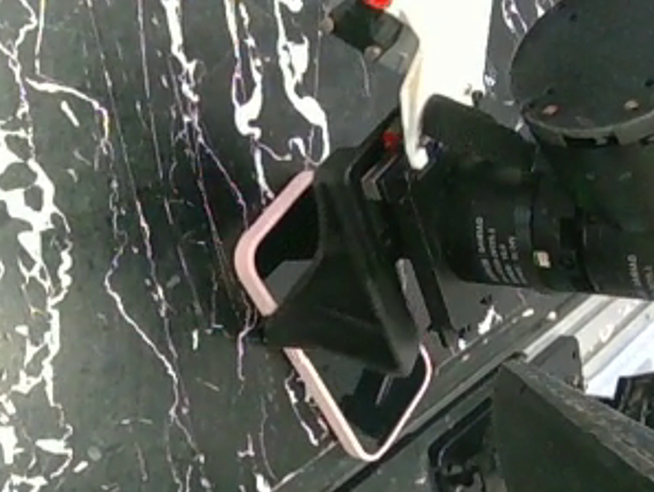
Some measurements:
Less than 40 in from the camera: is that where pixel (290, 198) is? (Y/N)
Y
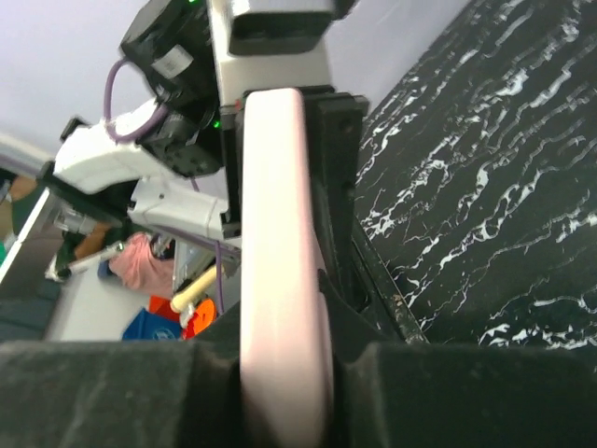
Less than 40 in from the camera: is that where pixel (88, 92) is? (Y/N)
Y
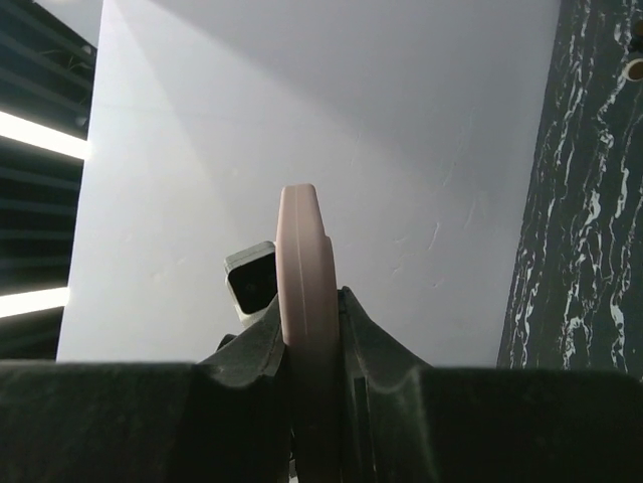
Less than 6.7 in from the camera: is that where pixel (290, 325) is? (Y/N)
Y
